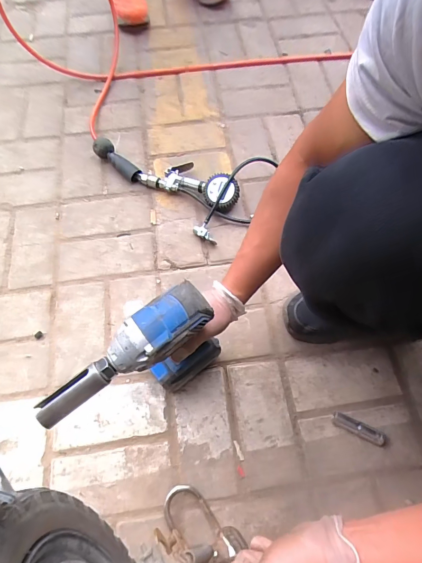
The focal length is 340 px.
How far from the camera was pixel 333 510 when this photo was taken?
0.505 metres

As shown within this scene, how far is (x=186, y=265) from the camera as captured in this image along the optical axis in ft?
2.196

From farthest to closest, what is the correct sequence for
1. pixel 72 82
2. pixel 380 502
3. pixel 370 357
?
1. pixel 72 82
2. pixel 370 357
3. pixel 380 502

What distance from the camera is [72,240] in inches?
27.14

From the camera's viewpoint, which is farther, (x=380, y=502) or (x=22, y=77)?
(x=22, y=77)

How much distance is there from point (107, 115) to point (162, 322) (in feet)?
2.194

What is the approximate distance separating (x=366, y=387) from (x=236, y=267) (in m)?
0.326

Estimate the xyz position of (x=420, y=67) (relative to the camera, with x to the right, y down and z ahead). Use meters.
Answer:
(0.131, -0.133, 0.211)

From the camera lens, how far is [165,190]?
0.721 metres

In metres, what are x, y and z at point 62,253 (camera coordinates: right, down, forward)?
(-0.296, -0.055, 0.676)

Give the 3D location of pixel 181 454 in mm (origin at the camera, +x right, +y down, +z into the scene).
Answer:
(-47, 273, 534)

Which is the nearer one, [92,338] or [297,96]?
[92,338]

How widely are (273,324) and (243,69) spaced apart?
672 mm

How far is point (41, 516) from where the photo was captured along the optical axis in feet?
0.986

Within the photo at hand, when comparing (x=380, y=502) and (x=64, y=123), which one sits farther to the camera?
(x=64, y=123)

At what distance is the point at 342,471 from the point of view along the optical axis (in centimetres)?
51.8

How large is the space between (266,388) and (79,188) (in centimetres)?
55.9

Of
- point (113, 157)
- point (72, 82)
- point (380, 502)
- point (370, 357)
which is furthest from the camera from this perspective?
point (72, 82)

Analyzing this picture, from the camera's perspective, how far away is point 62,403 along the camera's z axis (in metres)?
0.362

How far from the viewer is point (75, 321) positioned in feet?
2.044

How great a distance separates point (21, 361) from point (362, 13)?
1.232m

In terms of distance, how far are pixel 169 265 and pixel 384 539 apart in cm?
51.4

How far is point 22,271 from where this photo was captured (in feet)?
2.188
